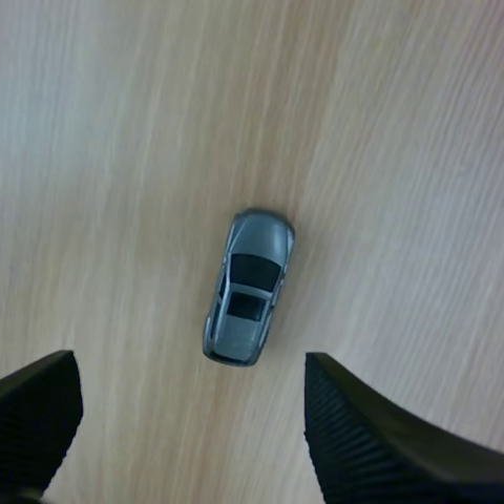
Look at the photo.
What would you say the width of the car is? Report lengths in mm. Answer: 25
How long is the car in reality? Report lengths in mm. Answer: 65
